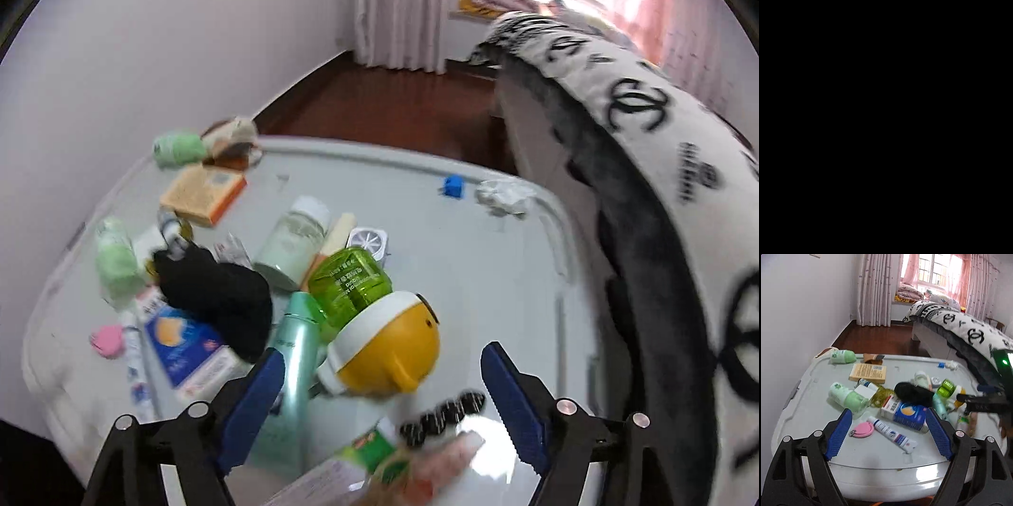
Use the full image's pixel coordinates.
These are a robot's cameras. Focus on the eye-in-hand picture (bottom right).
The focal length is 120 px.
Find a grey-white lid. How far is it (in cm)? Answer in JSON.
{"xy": [869, 451], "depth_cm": 20.1}
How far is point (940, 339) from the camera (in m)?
0.812
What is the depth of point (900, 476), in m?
0.167
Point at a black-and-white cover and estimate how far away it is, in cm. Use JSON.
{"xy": [975, 335], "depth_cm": 41.4}
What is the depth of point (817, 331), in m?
0.753
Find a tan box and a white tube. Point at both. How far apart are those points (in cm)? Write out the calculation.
Tan box: at (868, 373), depth ≈ 35.3 cm
White tube: at (892, 434), depth ≈ 22.4 cm
Difference across the image ≈ 14.7 cm
Depth difference = 35.3 - 22.4 = 12.9 cm
Straight-line distance = √(difference across the image² + depth difference²) = √(14.7² + 12.9²) = 19.6 cm
